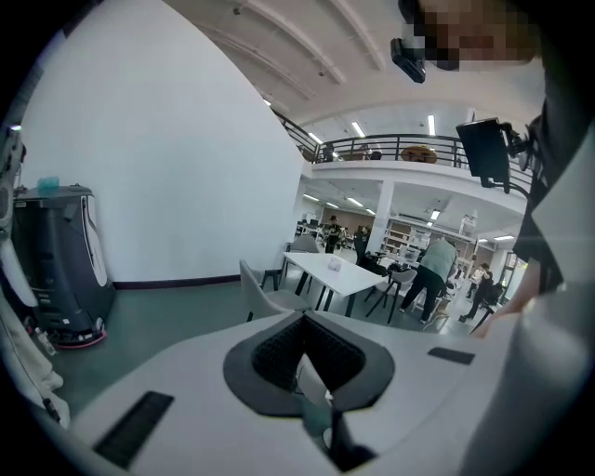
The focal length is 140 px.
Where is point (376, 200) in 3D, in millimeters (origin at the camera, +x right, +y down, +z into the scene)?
(2907, -1414, 4749)

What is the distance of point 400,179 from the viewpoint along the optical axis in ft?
8.00

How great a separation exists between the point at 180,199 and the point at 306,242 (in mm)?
1831

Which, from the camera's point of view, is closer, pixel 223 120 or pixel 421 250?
pixel 223 120

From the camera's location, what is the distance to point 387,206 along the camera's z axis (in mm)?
2650

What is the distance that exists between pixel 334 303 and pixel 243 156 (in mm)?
2306

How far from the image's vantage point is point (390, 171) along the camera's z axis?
2.57 meters

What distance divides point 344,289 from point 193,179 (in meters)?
1.66

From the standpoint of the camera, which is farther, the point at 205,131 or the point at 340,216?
the point at 340,216

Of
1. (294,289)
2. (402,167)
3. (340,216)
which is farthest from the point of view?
(340,216)

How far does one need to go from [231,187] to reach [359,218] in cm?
519.6

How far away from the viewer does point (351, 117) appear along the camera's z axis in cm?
406.5

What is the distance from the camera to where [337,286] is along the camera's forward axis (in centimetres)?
79.8

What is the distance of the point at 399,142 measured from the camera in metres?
2.47

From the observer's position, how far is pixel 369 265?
2.56 meters

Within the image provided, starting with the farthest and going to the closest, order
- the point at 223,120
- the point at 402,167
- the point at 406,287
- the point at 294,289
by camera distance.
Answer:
the point at 402,167
the point at 294,289
the point at 406,287
the point at 223,120

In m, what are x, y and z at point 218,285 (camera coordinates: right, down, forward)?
(-1.039, 0.621, 1.620)

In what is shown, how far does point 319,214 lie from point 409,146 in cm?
491.5

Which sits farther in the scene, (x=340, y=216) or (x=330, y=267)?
(x=340, y=216)

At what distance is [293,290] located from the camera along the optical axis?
6.739 feet

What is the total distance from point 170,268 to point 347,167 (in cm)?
402.6

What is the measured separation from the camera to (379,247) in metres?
2.82

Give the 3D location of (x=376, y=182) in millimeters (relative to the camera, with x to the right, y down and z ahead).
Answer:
(1872, -1336, 2990)
